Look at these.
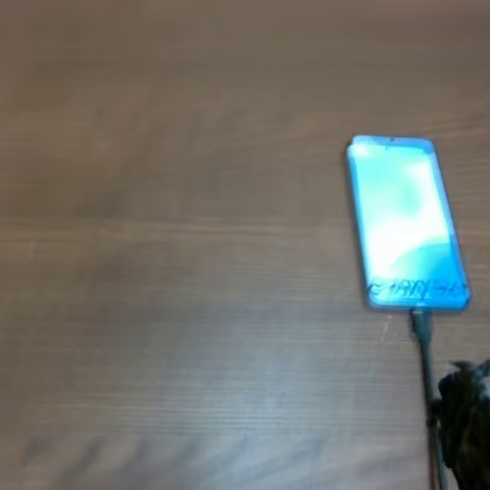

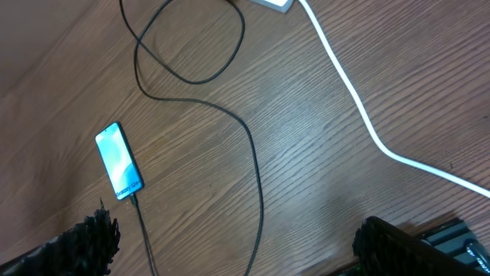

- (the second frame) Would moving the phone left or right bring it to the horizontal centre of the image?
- Right
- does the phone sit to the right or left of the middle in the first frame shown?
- Right
